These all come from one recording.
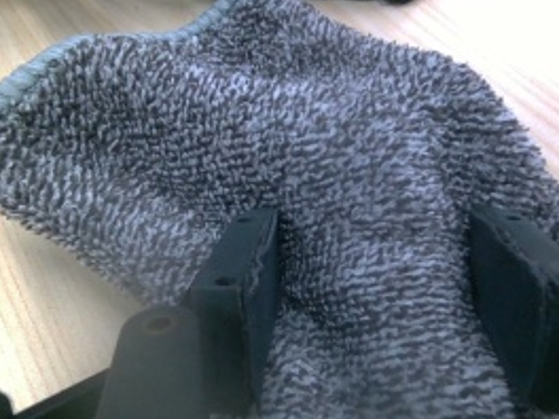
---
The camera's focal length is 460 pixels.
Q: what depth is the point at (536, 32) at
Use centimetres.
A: 15.1 centimetres
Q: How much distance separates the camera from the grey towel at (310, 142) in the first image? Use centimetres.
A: 10.3 centimetres
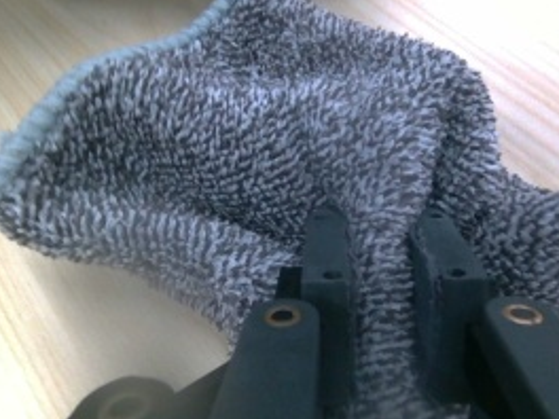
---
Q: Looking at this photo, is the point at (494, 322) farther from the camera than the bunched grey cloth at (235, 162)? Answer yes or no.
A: No
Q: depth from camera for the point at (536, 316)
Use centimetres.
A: 6.4 centimetres
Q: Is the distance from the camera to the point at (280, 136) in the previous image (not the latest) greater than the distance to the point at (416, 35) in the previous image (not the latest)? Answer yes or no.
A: No
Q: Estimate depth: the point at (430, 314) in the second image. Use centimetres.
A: 7.5 centimetres
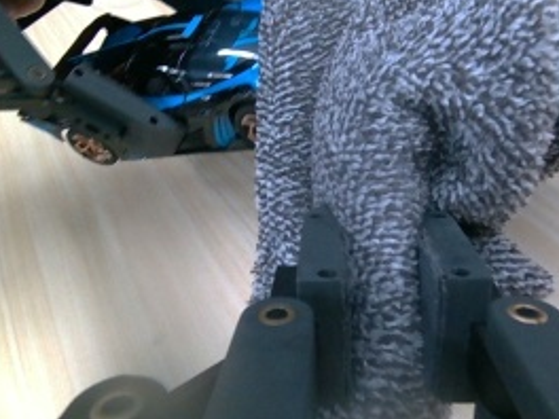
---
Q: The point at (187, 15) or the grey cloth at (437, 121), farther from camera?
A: The point at (187, 15)
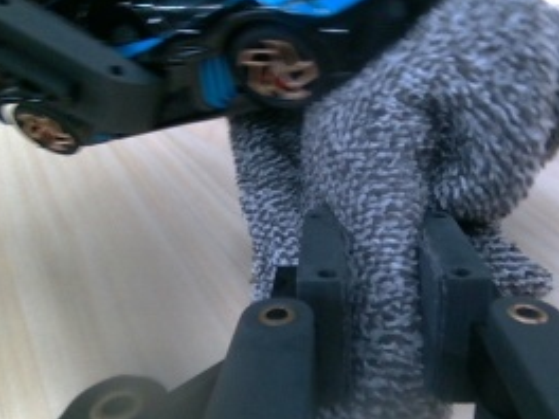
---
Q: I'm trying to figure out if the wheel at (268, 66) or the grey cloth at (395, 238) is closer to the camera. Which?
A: The grey cloth
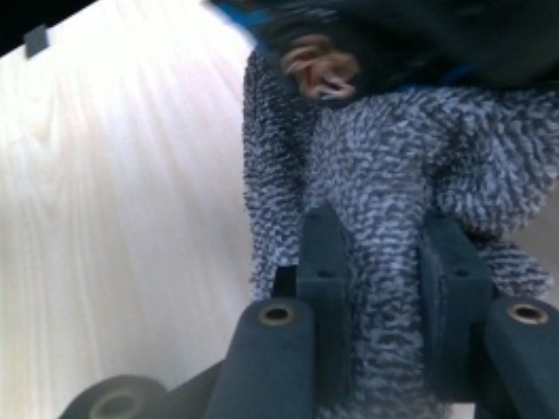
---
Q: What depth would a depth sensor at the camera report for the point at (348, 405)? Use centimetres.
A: 7.8 centimetres
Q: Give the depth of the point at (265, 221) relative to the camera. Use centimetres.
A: 11.3 centimetres
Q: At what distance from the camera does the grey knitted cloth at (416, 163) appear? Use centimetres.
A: 8.6 centimetres
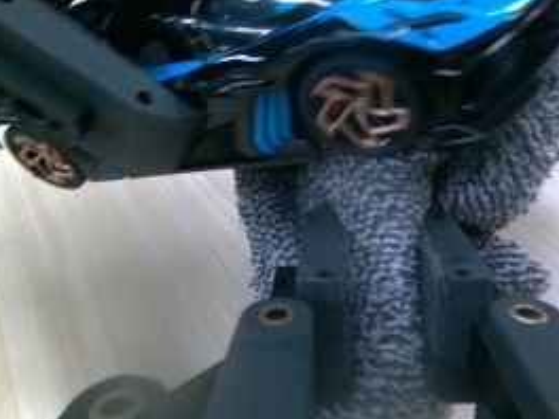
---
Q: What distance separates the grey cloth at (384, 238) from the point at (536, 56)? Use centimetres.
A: 4.1 centimetres
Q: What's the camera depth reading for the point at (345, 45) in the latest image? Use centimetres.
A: 6.9 centimetres
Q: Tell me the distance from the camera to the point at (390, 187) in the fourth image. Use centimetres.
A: 8.6 centimetres
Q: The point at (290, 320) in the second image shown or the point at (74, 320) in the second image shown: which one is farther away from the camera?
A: The point at (74, 320) in the second image shown
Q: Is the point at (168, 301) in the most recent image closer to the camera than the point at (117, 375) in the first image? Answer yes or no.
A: No
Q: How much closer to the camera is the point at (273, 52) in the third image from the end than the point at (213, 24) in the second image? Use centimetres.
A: 2.1 centimetres
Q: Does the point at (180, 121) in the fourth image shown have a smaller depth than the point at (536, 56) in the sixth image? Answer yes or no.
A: No
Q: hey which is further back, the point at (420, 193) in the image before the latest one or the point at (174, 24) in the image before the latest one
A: The point at (174, 24) in the image before the latest one
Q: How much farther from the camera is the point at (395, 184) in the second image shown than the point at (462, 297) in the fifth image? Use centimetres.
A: 2.4 centimetres
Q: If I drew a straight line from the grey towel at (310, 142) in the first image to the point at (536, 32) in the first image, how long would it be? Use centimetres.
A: 10.7 centimetres
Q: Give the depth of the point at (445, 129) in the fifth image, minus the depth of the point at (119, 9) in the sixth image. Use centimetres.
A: -2.9 centimetres
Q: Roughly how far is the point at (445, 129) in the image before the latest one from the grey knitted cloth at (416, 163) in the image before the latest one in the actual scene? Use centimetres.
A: 0.8 centimetres
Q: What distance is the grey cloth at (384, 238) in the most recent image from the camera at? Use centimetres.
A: 8.6 centimetres
